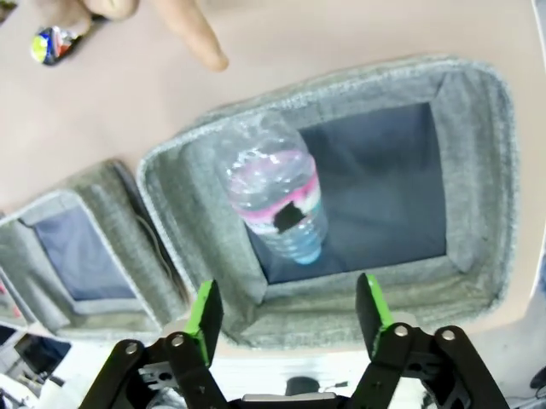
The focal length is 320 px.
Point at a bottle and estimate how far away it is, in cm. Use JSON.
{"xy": [266, 169], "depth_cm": 19.4}
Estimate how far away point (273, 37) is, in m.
0.247
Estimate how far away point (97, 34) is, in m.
0.268
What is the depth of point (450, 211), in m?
0.273
